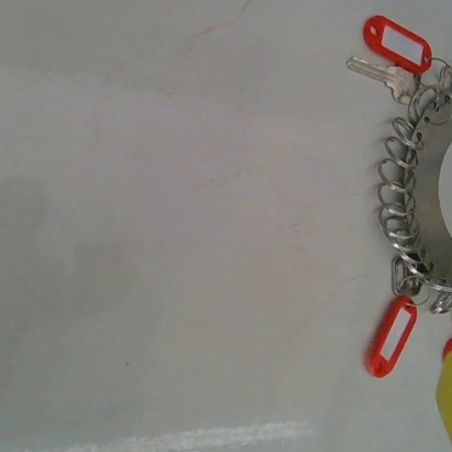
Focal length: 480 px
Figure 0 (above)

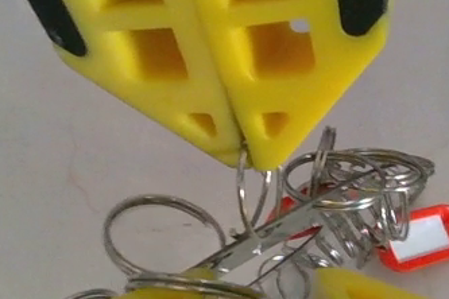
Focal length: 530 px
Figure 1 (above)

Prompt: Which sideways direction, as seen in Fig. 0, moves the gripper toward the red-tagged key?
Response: Right

